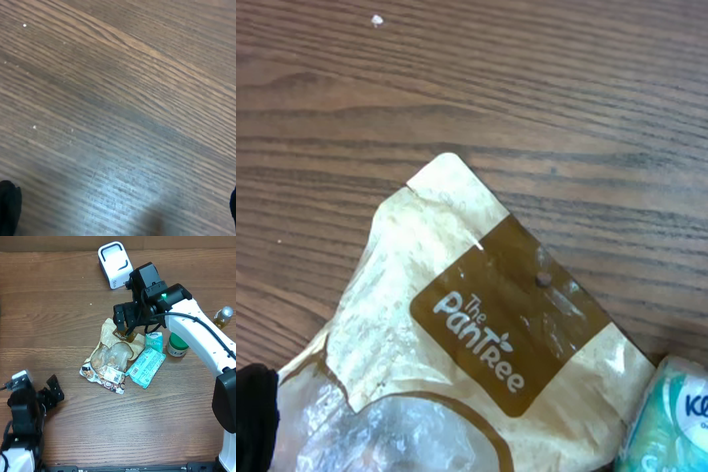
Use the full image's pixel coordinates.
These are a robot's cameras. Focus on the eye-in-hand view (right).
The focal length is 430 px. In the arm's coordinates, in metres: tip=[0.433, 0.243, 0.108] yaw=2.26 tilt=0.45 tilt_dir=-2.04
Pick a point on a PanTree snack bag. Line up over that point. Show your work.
PanTree snack bag: at (481, 331)
Where the gripper would land: (550, 302)
Offset right in the image ~ -0.029 m
Offset up in the image ~ -0.011 m
Image right, in the arm's axes = (cos(yaw), sin(yaw)) = (cos(2.26), sin(2.26)) = (-0.636, 0.772)
Image up, in the arm's axes = (-sin(yaw), cos(yaw)) = (-0.772, -0.636)
Move = offset right * image right + offset up * image up = -0.029 * (-0.636, 0.772) + (-0.011) * (-0.772, -0.636) = (0.027, -0.015) m
Goal = tip + move = (0.433, 0.243) + (0.027, -0.015) = (0.460, 0.228) m
Length of the move = sqrt(0.027**2 + (-0.015)**2) = 0.031 m
Already lined up (within 0.02 m)? 0.031 >= 0.02, so no
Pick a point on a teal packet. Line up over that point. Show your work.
Teal packet: at (676, 417)
Where the gripper would land: (550, 302)
Offset right in the image ~ 0.052 m
Offset up in the image ~ -0.040 m
Image right, in the arm's axes = (cos(yaw), sin(yaw)) = (cos(2.26), sin(2.26)) = (-0.636, 0.772)
Image up, in the arm's axes = (-sin(yaw), cos(yaw)) = (-0.772, -0.636)
Move = offset right * image right + offset up * image up = 0.052 * (-0.636, 0.772) + (-0.040) * (-0.772, -0.636) = (-0.002, 0.066) m
Goal = tip + move = (0.433, 0.243) + (-0.002, 0.066) = (0.431, 0.309) m
Length of the move = sqrt((-0.002)**2 + 0.066**2) = 0.066 m
Already lined up (within 0.02 m)? 0.066 >= 0.02, so no
